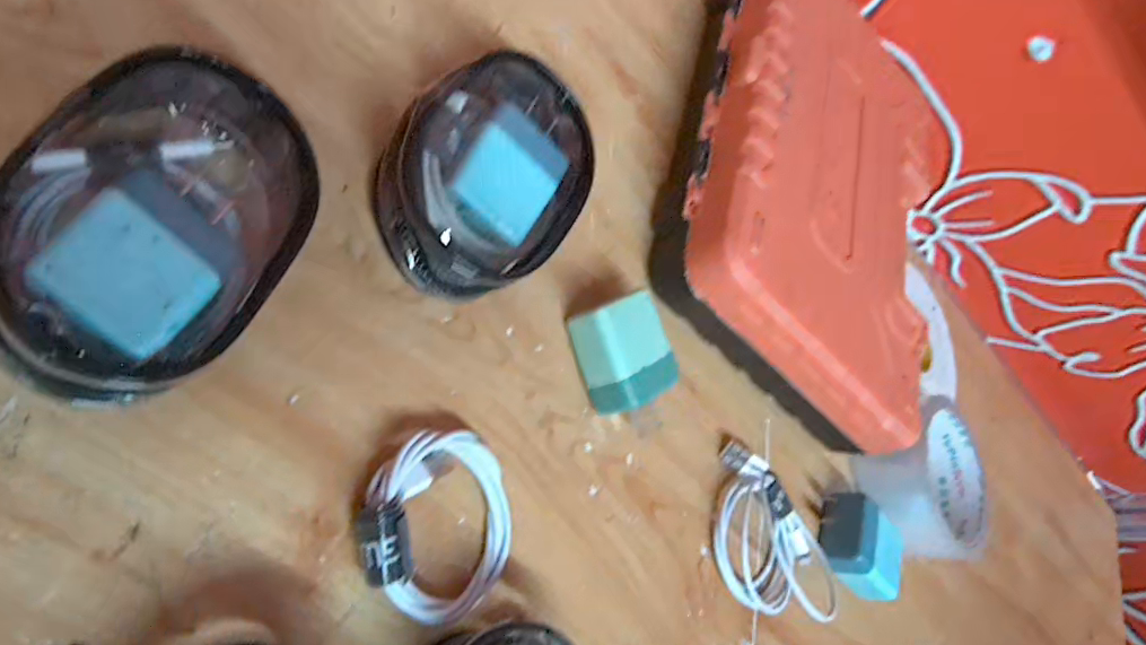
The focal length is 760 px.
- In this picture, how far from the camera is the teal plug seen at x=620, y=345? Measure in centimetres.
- 33.7 cm.
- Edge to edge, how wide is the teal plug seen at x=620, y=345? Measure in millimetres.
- 43 mm.
